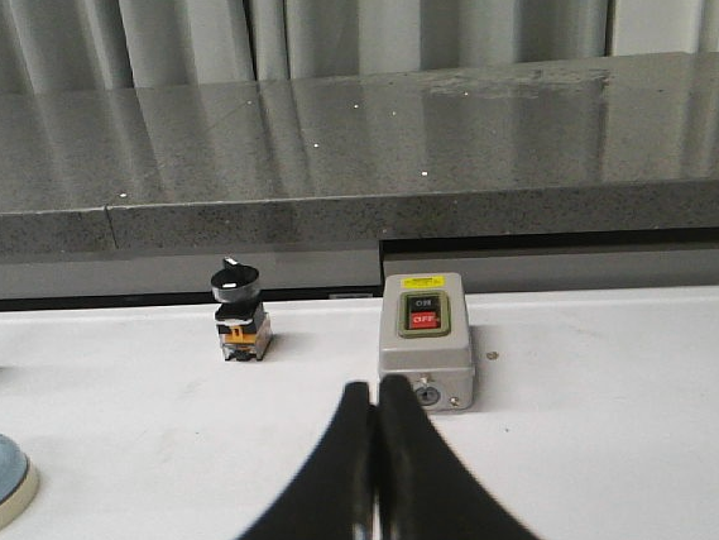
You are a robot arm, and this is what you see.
For the surface at <554, 318> versus the surface at <704, 361>, the deeper object is the surface at <554, 318>.
The surface at <685, 383> is at a depth of 0.399 m.
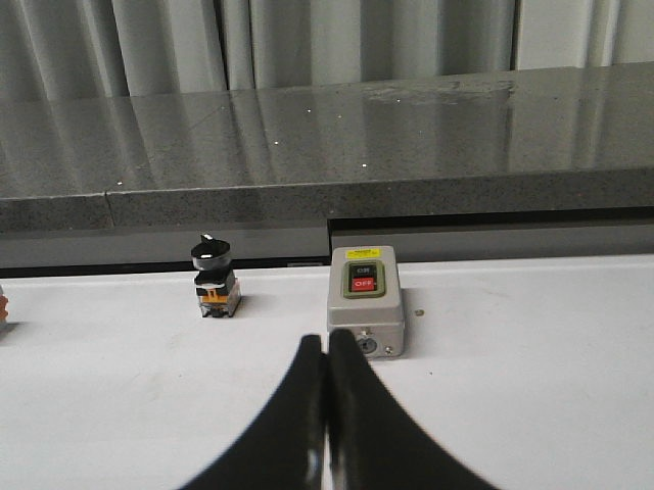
For the surface at <282, 259> versus the surface at <337, 286>, the deeper object is the surface at <282, 259>.
The surface at <161, 386> is at a depth of 0.386 m.
